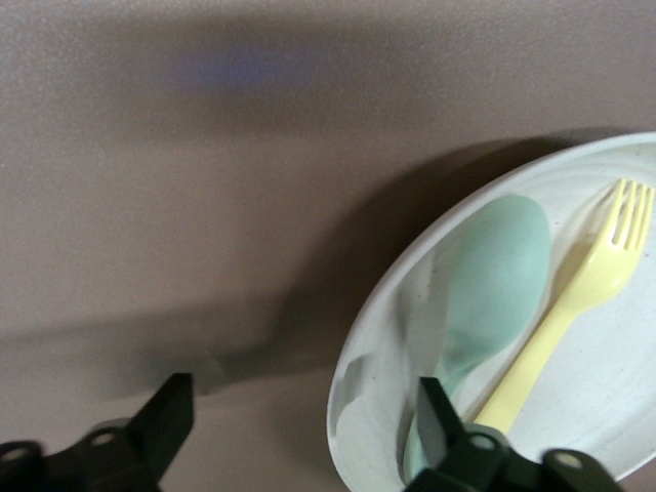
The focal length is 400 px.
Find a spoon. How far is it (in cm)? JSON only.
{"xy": [497, 282], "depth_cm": 13.8}
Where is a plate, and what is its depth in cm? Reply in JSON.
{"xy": [590, 404], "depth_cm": 20.8}
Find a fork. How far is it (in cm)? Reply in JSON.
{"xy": [607, 269], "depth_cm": 15.7}
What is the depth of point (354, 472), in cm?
17.3
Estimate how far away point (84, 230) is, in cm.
12.0
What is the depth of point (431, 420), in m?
0.13
